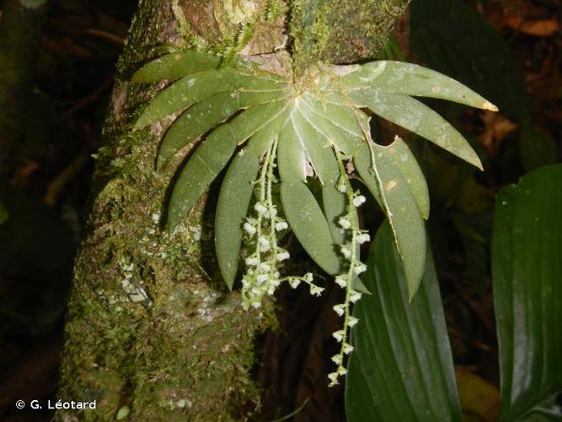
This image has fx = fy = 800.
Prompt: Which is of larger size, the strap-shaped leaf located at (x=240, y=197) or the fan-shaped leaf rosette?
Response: The fan-shaped leaf rosette.

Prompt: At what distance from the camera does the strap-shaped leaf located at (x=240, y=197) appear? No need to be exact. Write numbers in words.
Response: Twenty-five centimetres.

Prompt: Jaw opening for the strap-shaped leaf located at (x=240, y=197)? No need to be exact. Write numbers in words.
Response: One centimetre.

